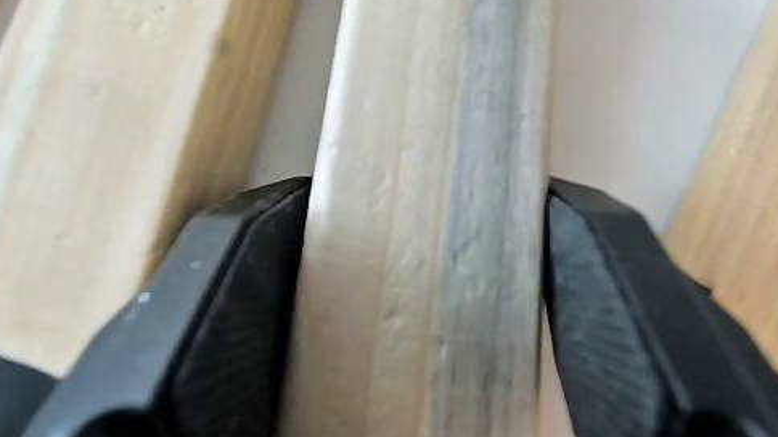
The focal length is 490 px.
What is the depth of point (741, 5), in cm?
10.5
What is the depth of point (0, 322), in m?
0.071
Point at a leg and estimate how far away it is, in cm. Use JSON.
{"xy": [436, 52], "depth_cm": 8.4}
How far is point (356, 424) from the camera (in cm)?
7.2
